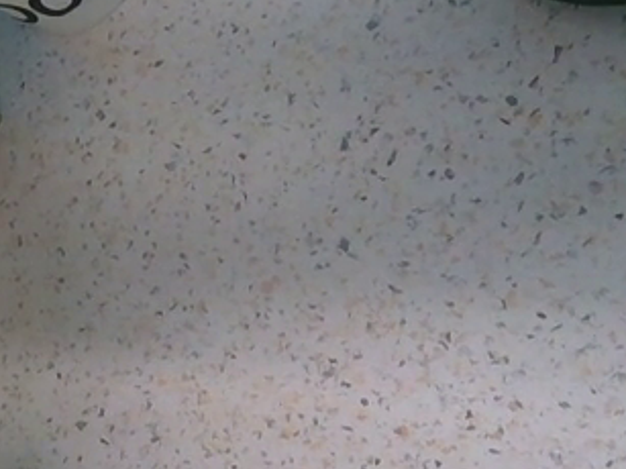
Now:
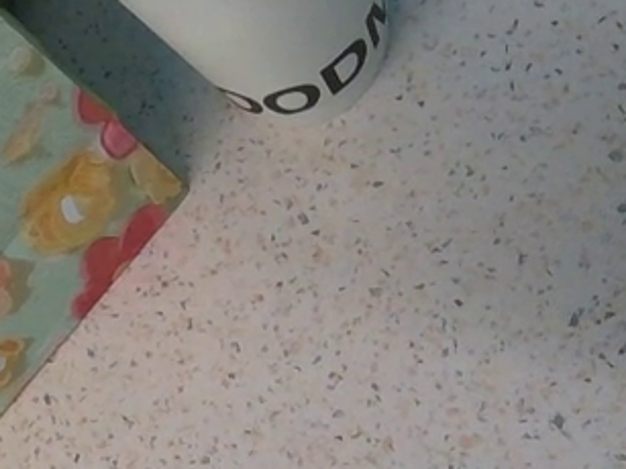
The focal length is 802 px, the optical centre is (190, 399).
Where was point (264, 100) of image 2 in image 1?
[30, 5]
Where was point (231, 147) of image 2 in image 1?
[31, 65]
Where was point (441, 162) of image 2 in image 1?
[209, 26]
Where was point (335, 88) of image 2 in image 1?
out of view
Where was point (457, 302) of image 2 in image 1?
[241, 156]
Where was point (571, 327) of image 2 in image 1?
[343, 151]
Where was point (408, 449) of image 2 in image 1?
[219, 307]
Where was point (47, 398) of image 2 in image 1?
out of view
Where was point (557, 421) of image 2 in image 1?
[343, 245]
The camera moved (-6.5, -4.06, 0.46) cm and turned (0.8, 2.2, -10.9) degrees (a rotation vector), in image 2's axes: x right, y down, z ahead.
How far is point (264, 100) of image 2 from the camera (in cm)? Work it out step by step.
Same point in image 1: (30, 5)
Lens distortion: small
Corrected for the turn = (30, 5) rotated by (-0.8, -2.2, 10.9) degrees = (76, -10)
Disparity in x = 76 - 264 = -188 px
Pixels from centre = 76 - 190 = -114 px
Depth = (focal length · move right - pixels from centre · move ahead) / disparity = (802 · (-6.5) - (-114) · 0.46) / (-188) = (-5213 - (-52.44)) / (-188) = -5160.56 / (-188) = 27.4 cm
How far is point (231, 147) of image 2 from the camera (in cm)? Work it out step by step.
Same point in image 1: (31, 65)
Lens distortion: small
Corrected for the turn = (31, 65) rotated by (-0.8, -2.2, 10.9) degrees = (65, 49)
Disparity in x = 65 - 231 = -166 px
Pixels from centre = 65 - 190 = -125 px
Depth = (focal length · move right - pixels from centre · move ahead) / disparity = (802 · (-6.5) - (-125) · 0.46) / (-166) = (-5213 - (-57.5)) / (-166) = -5155.5 / (-166) = 31.1 cm
